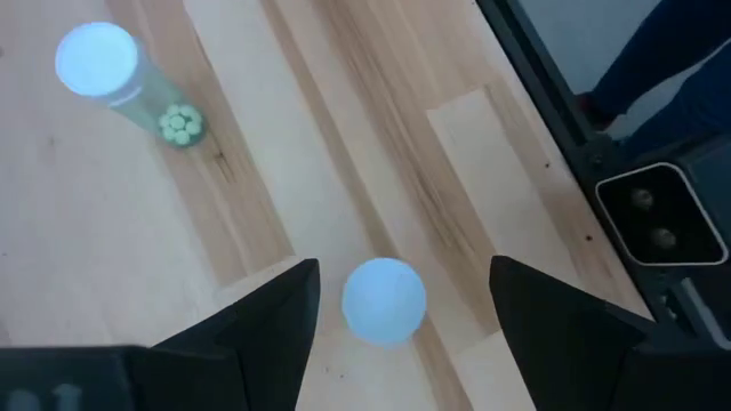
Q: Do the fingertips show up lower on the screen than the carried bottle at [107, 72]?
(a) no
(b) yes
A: (b) yes
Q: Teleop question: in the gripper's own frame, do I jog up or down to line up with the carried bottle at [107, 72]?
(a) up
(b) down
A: (a) up
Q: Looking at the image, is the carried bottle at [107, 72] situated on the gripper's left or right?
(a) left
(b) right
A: (a) left
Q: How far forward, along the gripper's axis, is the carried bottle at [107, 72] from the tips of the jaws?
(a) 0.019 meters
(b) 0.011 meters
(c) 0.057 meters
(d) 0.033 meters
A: (d) 0.033 meters
